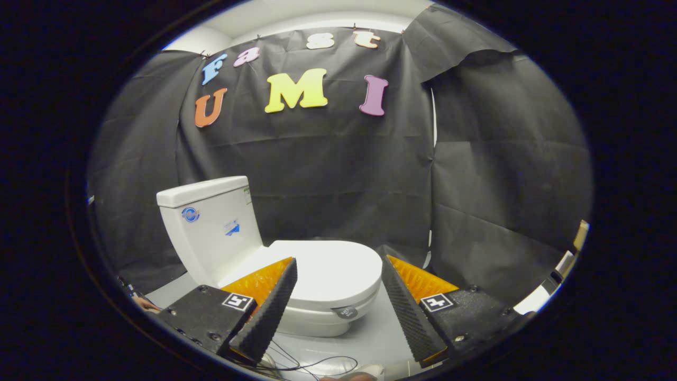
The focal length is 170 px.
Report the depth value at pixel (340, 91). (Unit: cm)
83.5
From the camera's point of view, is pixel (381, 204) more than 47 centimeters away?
Yes
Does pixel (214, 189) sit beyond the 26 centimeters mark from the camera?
Yes
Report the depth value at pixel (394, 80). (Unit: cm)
79.9
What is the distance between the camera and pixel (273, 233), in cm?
113.9
